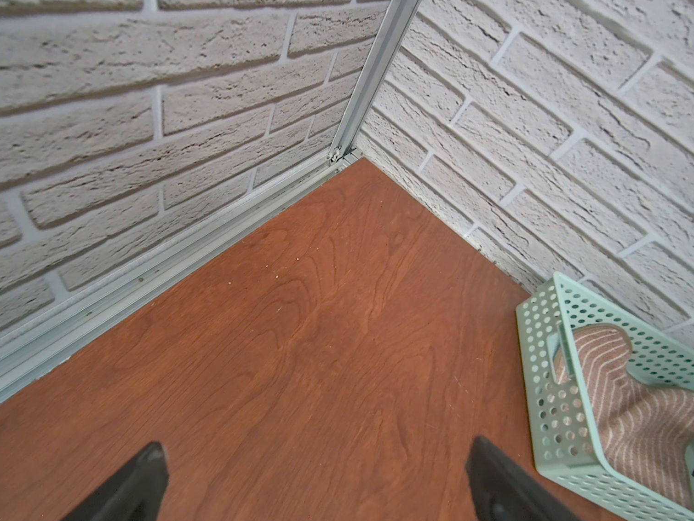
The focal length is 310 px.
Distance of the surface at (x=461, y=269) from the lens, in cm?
51.1 cm.
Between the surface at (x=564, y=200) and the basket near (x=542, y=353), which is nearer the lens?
The basket near (x=542, y=353).
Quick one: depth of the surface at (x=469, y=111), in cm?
51.1 cm.
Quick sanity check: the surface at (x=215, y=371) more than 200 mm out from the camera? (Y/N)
Y.
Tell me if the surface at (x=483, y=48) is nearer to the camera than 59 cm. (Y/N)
Y.
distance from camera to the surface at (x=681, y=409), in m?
0.490 m.
